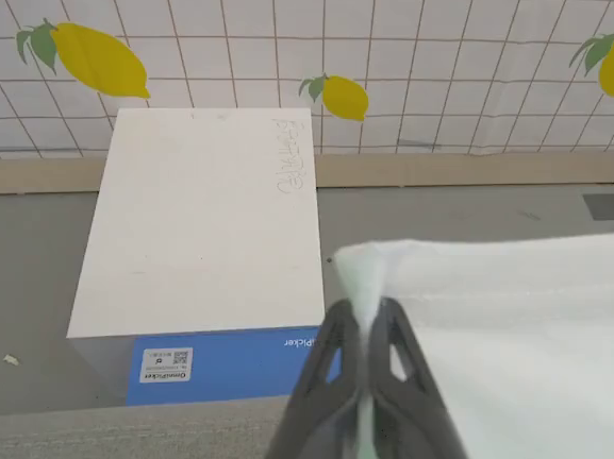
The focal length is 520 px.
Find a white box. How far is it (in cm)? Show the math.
Pixel: (198, 304)
Edge pixels: (84, 256), (319, 255)
Span in pixels = sqrt((319 - 84)^2 + (256 - 255)^2) = 235 px
True span ≈ 22.2 cm
Distance from the camera = focal length * true span / span in pixels = 520 * 22.2 / 235 = 49.1 cm
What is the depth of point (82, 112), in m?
0.60
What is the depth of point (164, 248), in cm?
50.3
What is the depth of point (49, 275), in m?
0.65
